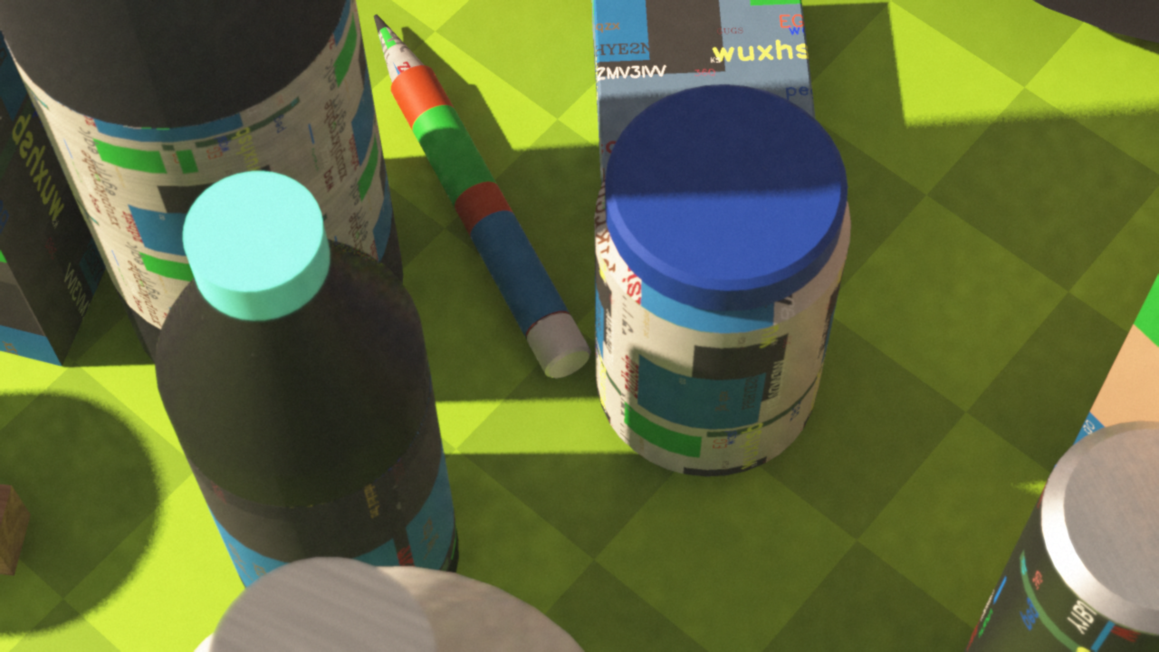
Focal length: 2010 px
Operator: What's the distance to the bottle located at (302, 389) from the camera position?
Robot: 17.9 inches
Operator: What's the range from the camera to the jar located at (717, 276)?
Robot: 19.9 inches
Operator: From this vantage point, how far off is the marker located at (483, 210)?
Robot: 25.0 inches
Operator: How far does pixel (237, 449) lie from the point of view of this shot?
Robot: 18.3 inches
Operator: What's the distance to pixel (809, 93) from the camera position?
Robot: 25.3 inches
